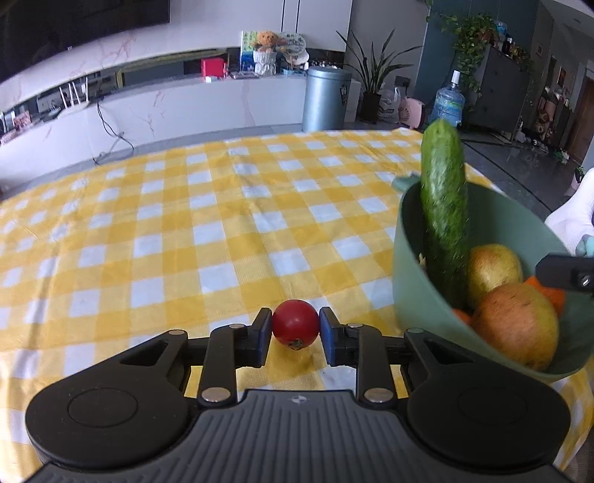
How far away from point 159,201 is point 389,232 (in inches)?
10.30

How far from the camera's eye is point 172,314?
0.19 meters

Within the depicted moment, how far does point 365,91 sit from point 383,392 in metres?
2.07

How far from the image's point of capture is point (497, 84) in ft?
6.03

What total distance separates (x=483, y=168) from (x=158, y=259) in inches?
81.64

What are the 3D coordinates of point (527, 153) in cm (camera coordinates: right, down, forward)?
(285.4, -116.9, 240.3)

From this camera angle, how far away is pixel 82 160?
1.18m

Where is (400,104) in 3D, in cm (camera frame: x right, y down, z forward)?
(80.0, -111.5, 184.9)

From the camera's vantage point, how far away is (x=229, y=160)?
0.37m

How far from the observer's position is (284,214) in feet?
0.95

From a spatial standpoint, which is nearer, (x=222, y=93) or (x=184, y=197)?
(x=184, y=197)

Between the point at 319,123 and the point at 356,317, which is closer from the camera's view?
the point at 356,317

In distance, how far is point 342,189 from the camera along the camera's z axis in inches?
13.29

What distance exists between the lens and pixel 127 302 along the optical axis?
193mm

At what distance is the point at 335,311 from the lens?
20.9 centimetres

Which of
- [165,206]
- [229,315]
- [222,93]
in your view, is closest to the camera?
[229,315]

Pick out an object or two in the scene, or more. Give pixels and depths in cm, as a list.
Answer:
- red-yellow apple [516, 327]: 11.1 cm
- yellow checked tablecloth [185, 230]: 26.0 cm
- small red tomato [296, 322]: 14.5 cm
- green bowl [408, 260]: 14.6 cm

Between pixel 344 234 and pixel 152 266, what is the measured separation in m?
0.19
